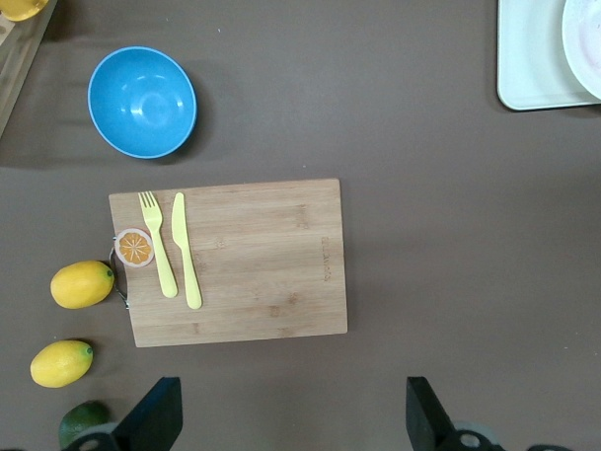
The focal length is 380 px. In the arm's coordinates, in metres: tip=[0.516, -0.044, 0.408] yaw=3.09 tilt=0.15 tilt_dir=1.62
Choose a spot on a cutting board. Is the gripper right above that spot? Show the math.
Cutting board: pixel (266, 239)
Spot straight below the gripper: (307, 219)
Offset right in the image: about -0.060 m
Offset up in the image: about -0.028 m
Image right, in the arm's axes = (cos(yaw), sin(yaw)) = (cos(3.09), sin(3.09)) = (-0.999, 0.052)
Image up, in the arm's axes = (-sin(yaw), cos(yaw)) = (-0.052, -0.999)
Move = offset right * image right + offset up * image up = -0.060 * (-0.999, 0.052) + (-0.028) * (-0.052, -0.999) = (0.061, 0.025) m
New position = tip + move = (0.516, -0.044) + (0.061, 0.025) = (0.577, -0.019) m
Distance to move = sqrt(0.061^2 + 0.025^2) = 0.066 m
Lined up (within 0.02 m)? 0.066 >= 0.02, so no
